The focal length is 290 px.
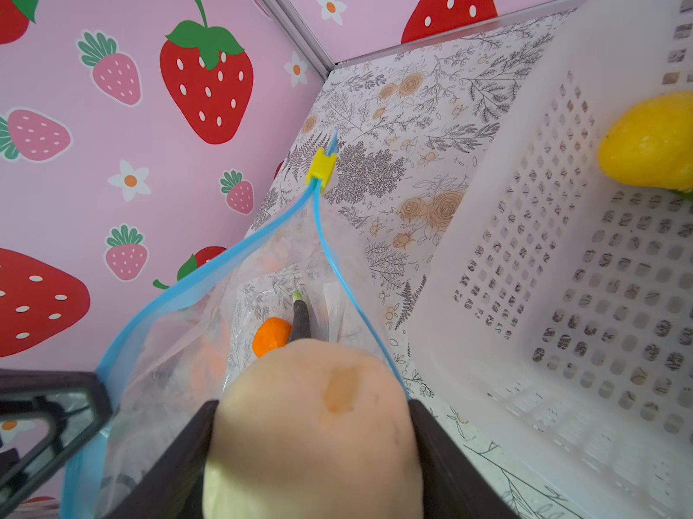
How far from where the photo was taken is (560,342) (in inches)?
9.25

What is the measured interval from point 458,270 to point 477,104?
25.4 cm

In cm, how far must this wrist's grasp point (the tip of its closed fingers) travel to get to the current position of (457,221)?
15.1

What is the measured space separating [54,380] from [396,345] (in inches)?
10.56

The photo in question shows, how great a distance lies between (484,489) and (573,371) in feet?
0.679

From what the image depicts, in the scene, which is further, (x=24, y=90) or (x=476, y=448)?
(x=24, y=90)

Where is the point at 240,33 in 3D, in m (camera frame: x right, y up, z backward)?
(-0.203, 0.402, -0.522)

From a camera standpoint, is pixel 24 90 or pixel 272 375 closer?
pixel 272 375

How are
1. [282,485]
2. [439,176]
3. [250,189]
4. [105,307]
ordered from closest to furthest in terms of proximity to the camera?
[282,485], [439,176], [105,307], [250,189]

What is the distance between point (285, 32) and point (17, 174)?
52.1 centimetres

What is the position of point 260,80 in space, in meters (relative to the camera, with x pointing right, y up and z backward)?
(-0.178, 0.343, -0.571)

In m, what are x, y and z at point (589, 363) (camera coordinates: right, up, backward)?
(0.165, -0.066, -0.222)

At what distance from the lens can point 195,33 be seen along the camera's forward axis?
1.557 ft

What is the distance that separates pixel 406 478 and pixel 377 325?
9.74 inches

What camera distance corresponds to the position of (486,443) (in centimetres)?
24.0

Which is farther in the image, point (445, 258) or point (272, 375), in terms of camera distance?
point (445, 258)

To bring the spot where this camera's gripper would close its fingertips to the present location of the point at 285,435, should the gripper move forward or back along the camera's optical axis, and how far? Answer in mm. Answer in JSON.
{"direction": "back", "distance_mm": 25}

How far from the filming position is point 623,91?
0.226 meters

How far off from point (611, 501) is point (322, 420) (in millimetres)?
126

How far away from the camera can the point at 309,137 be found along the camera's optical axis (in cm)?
55.8

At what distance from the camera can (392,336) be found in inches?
12.30

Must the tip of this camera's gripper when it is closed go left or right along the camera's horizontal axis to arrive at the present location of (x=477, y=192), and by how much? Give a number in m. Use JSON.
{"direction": "right", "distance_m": 0.095}

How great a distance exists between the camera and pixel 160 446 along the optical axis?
386 mm

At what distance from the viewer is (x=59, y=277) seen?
430 mm

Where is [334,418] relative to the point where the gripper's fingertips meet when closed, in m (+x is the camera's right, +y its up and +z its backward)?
(0.008, 0.010, 0.020)

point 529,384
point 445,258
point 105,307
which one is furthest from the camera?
point 105,307

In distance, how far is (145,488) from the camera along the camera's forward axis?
0.058m
